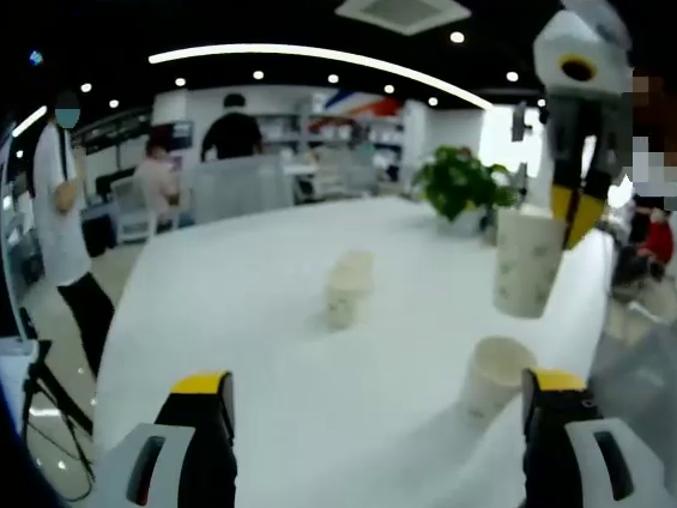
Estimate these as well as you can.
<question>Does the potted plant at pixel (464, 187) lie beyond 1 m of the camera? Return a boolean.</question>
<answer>False</answer>
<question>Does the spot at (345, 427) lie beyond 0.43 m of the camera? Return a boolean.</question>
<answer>False</answer>
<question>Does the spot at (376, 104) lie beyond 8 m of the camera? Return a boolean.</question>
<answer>False</answer>
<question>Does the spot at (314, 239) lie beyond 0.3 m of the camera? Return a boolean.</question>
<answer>True</answer>
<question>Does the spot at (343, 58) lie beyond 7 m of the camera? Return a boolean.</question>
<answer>False</answer>
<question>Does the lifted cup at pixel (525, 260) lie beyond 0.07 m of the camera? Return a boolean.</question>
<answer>True</answer>
